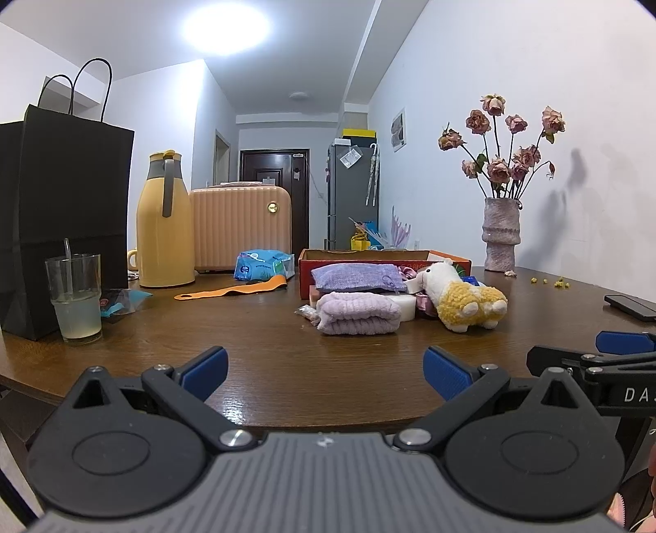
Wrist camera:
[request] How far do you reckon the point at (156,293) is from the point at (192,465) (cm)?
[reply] 61.0
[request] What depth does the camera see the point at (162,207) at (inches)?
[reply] 22.6
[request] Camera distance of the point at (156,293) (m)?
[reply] 0.562
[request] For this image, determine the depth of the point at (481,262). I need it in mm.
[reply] 1362
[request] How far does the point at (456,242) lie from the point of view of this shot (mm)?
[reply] 1614
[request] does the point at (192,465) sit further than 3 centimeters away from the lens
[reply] yes
